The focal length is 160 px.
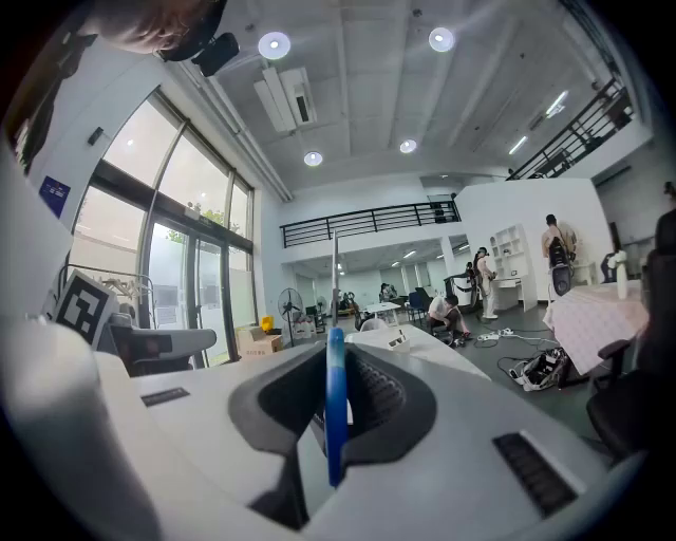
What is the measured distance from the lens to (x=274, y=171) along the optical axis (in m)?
3.752

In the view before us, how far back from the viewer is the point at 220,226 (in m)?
2.539

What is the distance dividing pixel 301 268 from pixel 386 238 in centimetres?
359.5

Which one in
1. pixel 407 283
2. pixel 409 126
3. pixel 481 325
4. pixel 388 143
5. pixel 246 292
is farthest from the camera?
pixel 407 283

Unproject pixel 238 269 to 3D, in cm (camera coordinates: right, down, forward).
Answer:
(-217.6, 7.2, 309.0)

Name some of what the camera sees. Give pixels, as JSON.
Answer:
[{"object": "container", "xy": [397, 338]}, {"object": "thin metal blades", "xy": [336, 277]}]

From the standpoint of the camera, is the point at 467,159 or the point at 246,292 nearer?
the point at 246,292

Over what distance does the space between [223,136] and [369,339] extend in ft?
14.048

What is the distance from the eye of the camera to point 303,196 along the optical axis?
202.11 inches

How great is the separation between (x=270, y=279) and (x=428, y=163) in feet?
20.947

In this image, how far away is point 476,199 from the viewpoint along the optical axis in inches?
129.55

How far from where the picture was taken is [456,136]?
3.769 m

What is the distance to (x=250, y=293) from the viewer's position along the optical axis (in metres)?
3.407

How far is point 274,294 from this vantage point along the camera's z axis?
3.904 metres

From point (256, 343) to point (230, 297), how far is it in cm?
102.1

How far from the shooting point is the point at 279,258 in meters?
4.579

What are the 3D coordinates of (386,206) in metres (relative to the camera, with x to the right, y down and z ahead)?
(1.491, -1.912, 4.762)

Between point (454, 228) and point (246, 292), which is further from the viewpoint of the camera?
point (454, 228)
